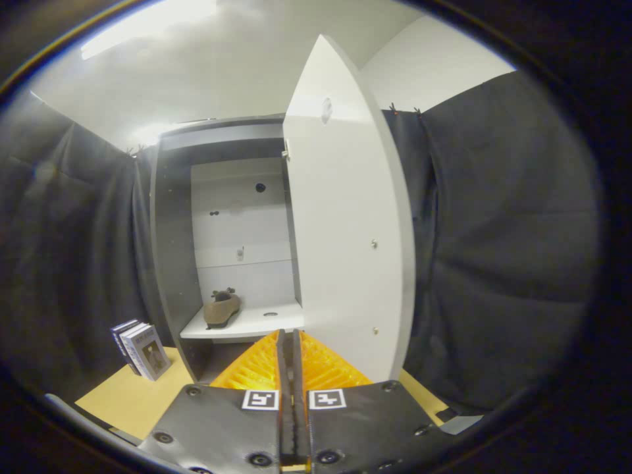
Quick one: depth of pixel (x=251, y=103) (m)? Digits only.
0.929
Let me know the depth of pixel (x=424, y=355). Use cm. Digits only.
91.7
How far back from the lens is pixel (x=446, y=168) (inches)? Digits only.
30.1
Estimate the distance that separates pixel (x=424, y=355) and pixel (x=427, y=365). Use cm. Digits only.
7.7
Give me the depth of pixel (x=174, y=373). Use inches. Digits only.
20.3
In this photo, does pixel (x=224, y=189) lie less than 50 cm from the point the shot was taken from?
Nope
